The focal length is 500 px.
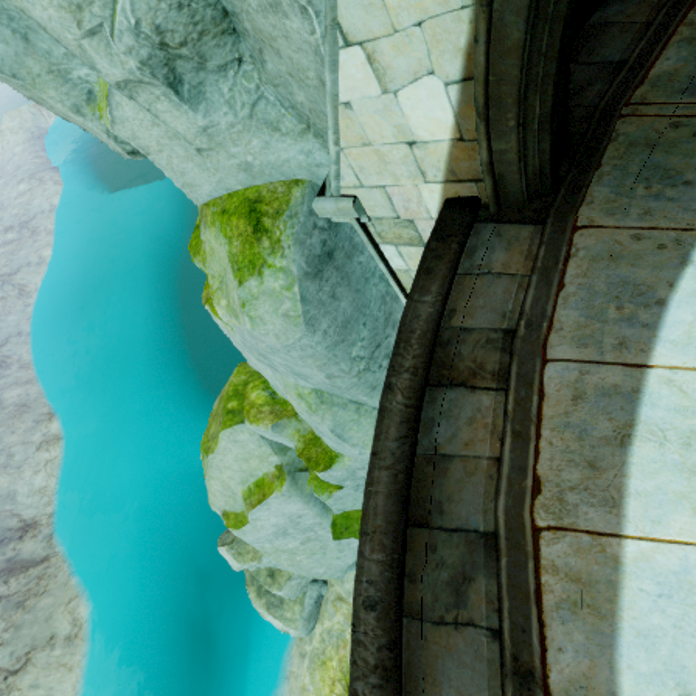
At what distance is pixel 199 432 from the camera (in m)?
27.2

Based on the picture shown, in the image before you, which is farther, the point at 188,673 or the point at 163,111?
the point at 188,673

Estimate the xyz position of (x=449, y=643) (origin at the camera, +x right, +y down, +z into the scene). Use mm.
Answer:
(515, 1535, 2617)

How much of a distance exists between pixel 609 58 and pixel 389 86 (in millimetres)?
2004

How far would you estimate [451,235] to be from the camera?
12.4 ft

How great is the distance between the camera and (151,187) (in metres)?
42.9

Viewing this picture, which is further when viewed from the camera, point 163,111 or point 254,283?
point 254,283

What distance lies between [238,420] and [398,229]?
7965 millimetres

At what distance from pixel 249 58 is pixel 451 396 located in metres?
3.22

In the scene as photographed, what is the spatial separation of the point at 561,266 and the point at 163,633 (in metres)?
26.0

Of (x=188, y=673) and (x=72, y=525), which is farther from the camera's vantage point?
(x=72, y=525)

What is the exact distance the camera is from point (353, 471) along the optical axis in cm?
926

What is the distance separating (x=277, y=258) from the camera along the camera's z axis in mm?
5185

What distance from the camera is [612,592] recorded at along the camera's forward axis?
2.45 metres

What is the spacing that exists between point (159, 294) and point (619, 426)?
124 ft

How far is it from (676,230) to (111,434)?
30493 millimetres

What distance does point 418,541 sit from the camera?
2.92 meters

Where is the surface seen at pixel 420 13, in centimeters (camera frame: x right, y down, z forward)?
(37, -179, 272)

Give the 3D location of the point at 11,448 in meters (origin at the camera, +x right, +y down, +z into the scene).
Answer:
(-20.45, 6.09, 28.42)

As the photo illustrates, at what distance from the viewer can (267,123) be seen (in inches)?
183

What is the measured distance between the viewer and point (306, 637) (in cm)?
1736

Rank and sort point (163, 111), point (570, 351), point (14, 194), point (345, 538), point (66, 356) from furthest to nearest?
point (14, 194)
point (66, 356)
point (345, 538)
point (163, 111)
point (570, 351)

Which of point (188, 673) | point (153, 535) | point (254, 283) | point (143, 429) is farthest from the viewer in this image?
point (143, 429)
